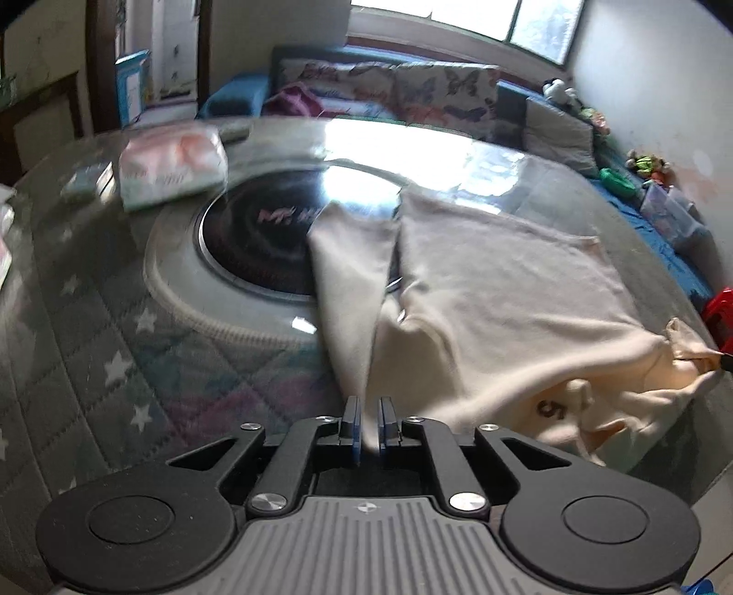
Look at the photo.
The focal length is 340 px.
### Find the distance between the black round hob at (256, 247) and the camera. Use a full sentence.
In this image, the depth of the black round hob at (256, 247) is roughly 0.294m.

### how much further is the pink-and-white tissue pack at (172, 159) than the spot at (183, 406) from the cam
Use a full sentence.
The depth offset of the pink-and-white tissue pack at (172, 159) relative to the spot at (183, 406) is 0.096m.

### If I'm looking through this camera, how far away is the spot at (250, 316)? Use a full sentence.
The range from the camera to the spot at (250, 316) is 0.243m.

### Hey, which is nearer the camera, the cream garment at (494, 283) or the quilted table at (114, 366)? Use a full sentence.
Of the two, the cream garment at (494, 283) and the quilted table at (114, 366), the one nearest the camera is the quilted table.

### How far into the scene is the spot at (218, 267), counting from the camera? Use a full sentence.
The distance between the lens and the spot at (218, 267) is 0.271m.

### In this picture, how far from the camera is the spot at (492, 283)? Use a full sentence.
The spot at (492, 283) appears at a camera distance of 0.299m.

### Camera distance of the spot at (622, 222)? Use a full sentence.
Judging by eye, the spot at (622, 222) is 0.527m from the camera.

